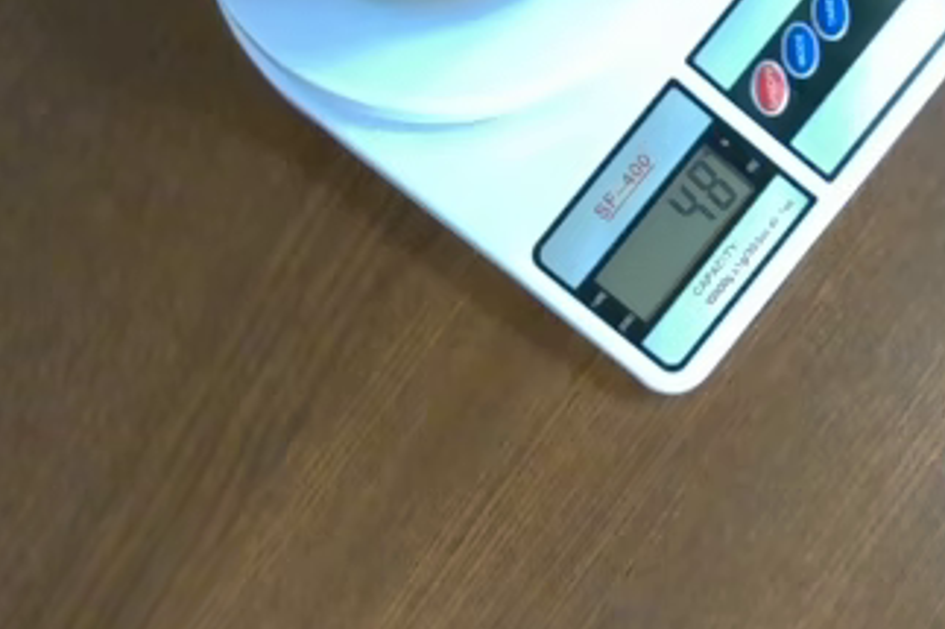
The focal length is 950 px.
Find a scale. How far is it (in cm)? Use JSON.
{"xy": [630, 92], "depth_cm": 27.7}
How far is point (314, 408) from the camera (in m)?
0.30
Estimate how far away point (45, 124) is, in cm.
30.8
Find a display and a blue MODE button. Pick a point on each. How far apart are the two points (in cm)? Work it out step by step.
Display: pixel (709, 191), depth ≈ 28.0 cm
Blue MODE button: pixel (832, 1), depth ≈ 28.0 cm
Difference in the image plane ≈ 6.8 cm
Depth difference = 28.0 - 28.0 = 0.0 cm
Straight-line distance = sqrt(difference in the image plane^2 + depth difference^2) = sqrt(6.8^2 + 0.0^2) = 6.8 cm
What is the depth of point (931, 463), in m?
0.29
